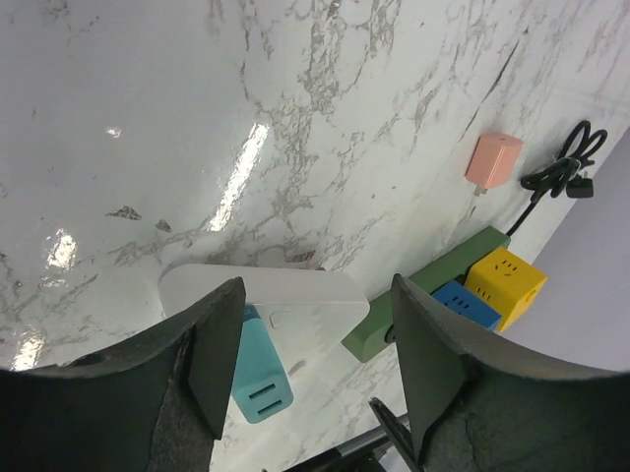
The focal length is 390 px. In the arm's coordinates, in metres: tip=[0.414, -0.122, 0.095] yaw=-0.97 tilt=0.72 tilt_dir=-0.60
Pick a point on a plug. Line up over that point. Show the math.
Plug: at (497, 149)
Going straight down, the gripper lands at: (216, 199)
Offset right in the image ≈ 0.251 m
Offset up in the image ≈ -0.036 m, ignoring height (the point only appears above the landing spot because of the viewpoint)
Image right, in the arm's axes = (cos(yaw), sin(yaw)) = (cos(-0.97), sin(-0.97)) = (0.565, -0.825)
Image up, in the arm's axes = (-sin(yaw), cos(yaw)) = (0.825, 0.565)
Move = offset right · image right + offset up · image up = 0.251 · (0.565, -0.825) + (-0.036) · (0.825, 0.565) = (0.112, -0.227) m
Target = tip + move = (0.414, -0.122) + (0.112, -0.227) = (0.526, -0.349) m
Length of the move = √(0.112² + (-0.227)²) = 0.253 m
Lined up before moving (within 0.02 m)? 0.253 ≥ 0.02, so no
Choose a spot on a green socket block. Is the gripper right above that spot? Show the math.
Green socket block: at (366, 341)
Going straight down, the gripper lands at: (216, 199)
Offset right in the image ≈ 0.107 m
Offset up in the image ≈ -0.184 m
Image right, in the arm's axes = (cos(yaw), sin(yaw)) = (cos(-0.97), sin(-0.97)) = (0.565, -0.825)
Image up, in the arm's axes = (-sin(yaw), cos(yaw)) = (0.825, 0.565)
Move = offset right · image right + offset up · image up = 0.107 · (0.565, -0.825) + (-0.184) · (0.825, 0.565) = (-0.091, -0.192) m
Target = tip + move = (0.414, -0.122) + (-0.091, -0.192) = (0.323, -0.314) m
Length of the move = √((-0.091)² + (-0.192)²) = 0.212 m
Lined up (within 0.02 m)? 0.212 ≥ 0.02, so no
